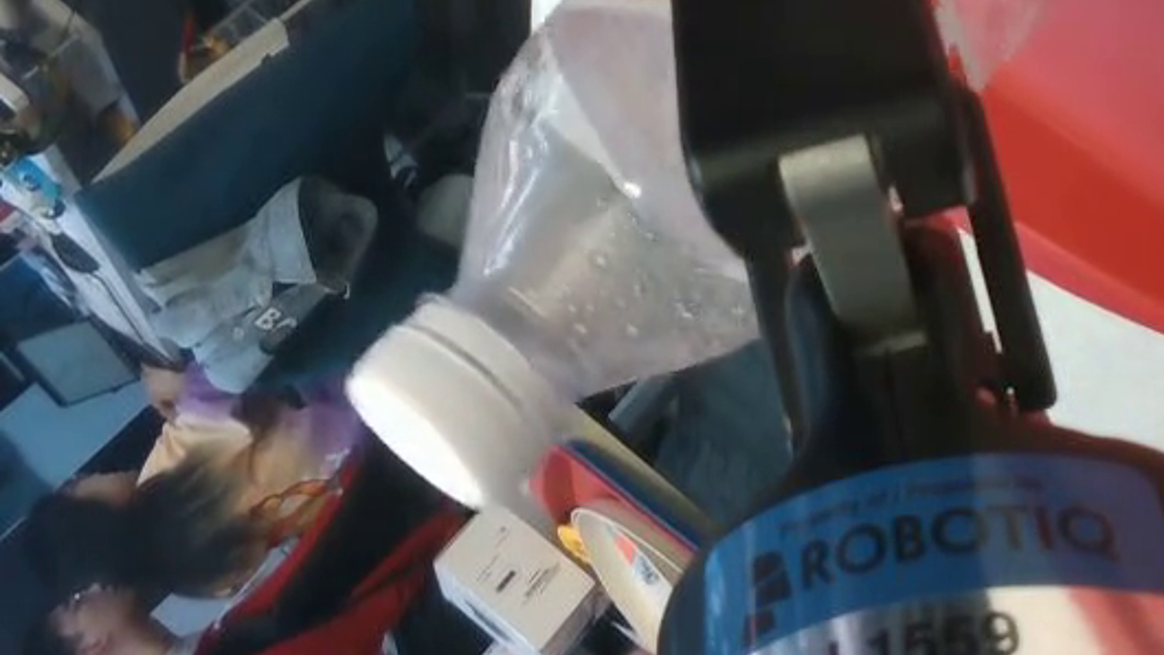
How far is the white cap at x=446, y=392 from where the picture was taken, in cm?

It's 19.8 centimeters away.

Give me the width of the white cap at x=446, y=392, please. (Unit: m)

Approximately 0.031 meters.

